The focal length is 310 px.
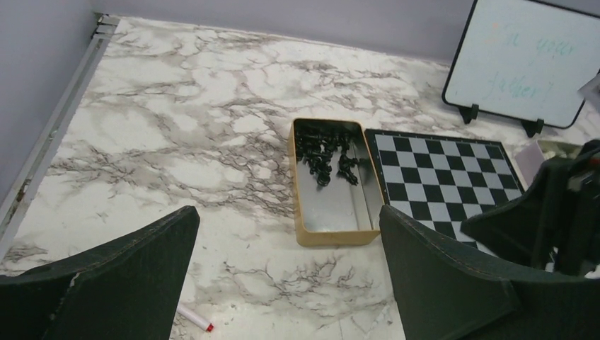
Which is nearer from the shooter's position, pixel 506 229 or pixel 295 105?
pixel 506 229

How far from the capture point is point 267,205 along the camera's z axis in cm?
44.3

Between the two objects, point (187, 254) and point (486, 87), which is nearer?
point (187, 254)

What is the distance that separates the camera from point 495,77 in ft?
1.957

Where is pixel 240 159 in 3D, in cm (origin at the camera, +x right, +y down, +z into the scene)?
(-9.7, -2.3, 47.5)

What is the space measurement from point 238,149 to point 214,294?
0.216m

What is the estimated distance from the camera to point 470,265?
0.251 feet

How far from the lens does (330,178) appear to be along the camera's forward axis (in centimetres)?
48.5

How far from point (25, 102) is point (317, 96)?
0.454 m

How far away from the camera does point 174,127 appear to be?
1.585 feet

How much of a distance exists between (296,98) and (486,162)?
36.5cm

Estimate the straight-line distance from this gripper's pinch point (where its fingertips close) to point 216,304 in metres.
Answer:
0.269

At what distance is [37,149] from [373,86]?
58.0 centimetres

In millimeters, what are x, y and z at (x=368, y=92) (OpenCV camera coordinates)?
(134, -164, 618)

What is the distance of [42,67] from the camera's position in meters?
0.467

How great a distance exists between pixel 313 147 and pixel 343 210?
0.113 m

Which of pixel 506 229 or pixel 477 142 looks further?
pixel 477 142

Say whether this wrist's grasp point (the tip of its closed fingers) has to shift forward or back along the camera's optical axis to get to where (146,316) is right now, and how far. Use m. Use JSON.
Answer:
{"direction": "back", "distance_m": 0.051}

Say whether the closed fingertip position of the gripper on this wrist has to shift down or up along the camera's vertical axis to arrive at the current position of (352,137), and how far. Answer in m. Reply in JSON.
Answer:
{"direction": "up", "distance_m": 0.081}

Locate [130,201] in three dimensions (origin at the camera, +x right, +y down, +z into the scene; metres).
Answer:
(-0.230, 0.037, 0.406)

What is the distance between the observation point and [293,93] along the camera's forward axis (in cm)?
57.5

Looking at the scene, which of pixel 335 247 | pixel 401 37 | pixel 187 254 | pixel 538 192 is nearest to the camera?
pixel 187 254

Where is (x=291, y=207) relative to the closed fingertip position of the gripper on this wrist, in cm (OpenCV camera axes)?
(-0.9, 3.1, 29.8)

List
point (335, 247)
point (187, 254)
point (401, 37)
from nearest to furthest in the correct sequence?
point (187, 254) → point (335, 247) → point (401, 37)

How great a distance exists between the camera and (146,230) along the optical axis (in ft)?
0.351

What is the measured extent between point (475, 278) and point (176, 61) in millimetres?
609

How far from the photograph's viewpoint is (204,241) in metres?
0.397
